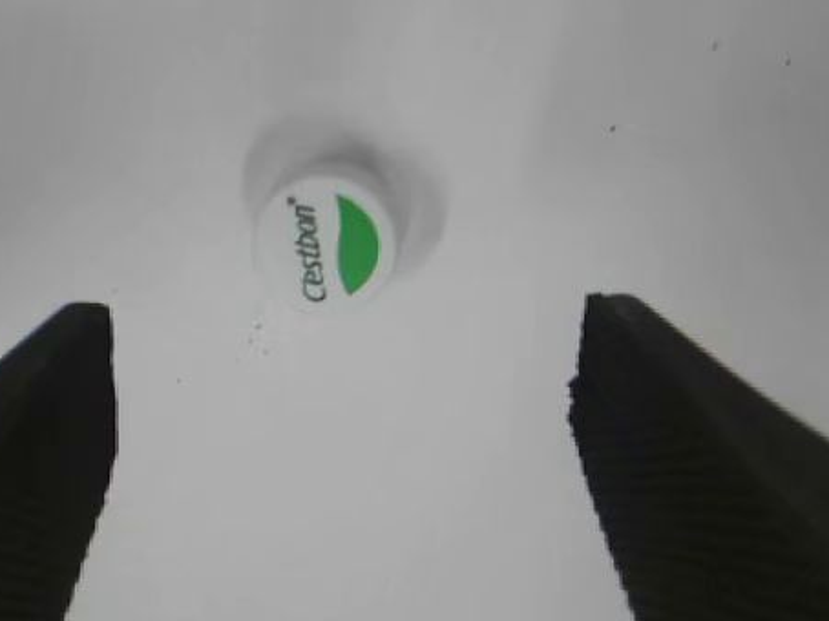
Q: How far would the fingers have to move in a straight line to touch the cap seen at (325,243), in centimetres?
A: That's about 7.3 centimetres.
